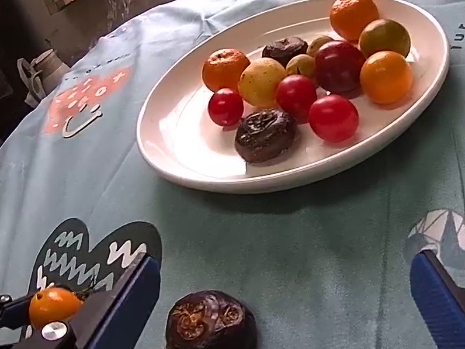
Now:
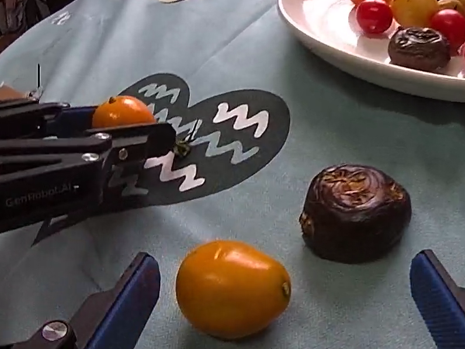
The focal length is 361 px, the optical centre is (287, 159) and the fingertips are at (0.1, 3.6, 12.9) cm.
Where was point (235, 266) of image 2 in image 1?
out of view
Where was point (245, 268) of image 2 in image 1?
out of view
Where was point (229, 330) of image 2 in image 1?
out of view
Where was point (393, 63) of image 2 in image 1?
[242, 160]
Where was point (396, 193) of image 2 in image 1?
[231, 316]
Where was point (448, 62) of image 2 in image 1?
[293, 140]
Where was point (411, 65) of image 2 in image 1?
[254, 159]
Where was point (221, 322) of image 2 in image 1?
out of view
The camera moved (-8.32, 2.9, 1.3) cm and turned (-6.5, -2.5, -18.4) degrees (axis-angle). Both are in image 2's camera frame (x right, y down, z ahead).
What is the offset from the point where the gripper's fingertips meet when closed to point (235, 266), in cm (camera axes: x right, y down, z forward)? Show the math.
In image 1: out of view, so can't triangulate
Depth by eye ≈ 11.8 cm
Right of the camera = (x - centre x) * depth / focal length = (235 - 287) * 11.8 / 361 = -1.7 cm
Down from the camera = (y - centre y) * depth / focal length = (266 - 159) * 11.8 / 361 = 3.5 cm
From the fingertips = (right, down, depth) - fingertips = (-1.7, 3.5, 11.8) - (0.1, 3.6, 12.9) = (-1.8, -0.1, -1.1) cm
Between the fingers? yes
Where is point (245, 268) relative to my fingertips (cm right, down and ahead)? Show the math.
In image 1: out of view, so can't triangulate
Depth by eye ≈ 11.8 cm
Right of the camera = (x - centre x) * depth / focal length = (245 - 287) * 11.8 / 361 = -1.4 cm
Down from the camera = (y - centre y) * depth / focal length = (268 - 159) * 11.8 / 361 = 3.6 cm
From the fingertips = (right, down, depth) - fingertips = (-1.4, 3.6, 11.8) - (0.1, 3.6, 12.9) = (-1.5, 0.0, -1.1) cm
Between the fingers? yes
